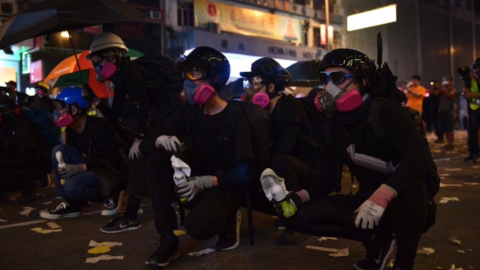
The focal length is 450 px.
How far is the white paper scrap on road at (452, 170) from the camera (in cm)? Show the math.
Edges: (444, 170), (461, 169)
True size ≈ 32.9 cm
Size in pixels = √((461 − 444)² + (170 − 169)²) = 17 px
Depth = focal length × true size / size in pixels = 450 × 32.9 / 17 = 870.9 cm
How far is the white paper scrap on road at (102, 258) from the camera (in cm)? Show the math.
Edges: (85, 261), (123, 256)
True size ≈ 31.8 cm
Size in pixels = √((123 − 85)² + (261 − 256)²) = 38 px
Depth = focal length × true size / size in pixels = 450 × 31.8 / 38 = 376.6 cm
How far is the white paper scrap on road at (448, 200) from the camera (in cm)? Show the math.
Edges: (438, 201), (459, 200)
True size ≈ 26.5 cm
Size in pixels = √((459 − 438)² + (201 − 200)²) = 21 px
Depth = focal length × true size / size in pixels = 450 × 26.5 / 21 = 567.9 cm
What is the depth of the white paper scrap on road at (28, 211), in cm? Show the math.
Edges: (18, 213), (35, 209)
True size ≈ 22.8 cm
Size in pixels = √((35 − 18)² + (213 − 209)²) = 17 px
Depth = focal length × true size / size in pixels = 450 × 22.8 / 17 = 603.5 cm
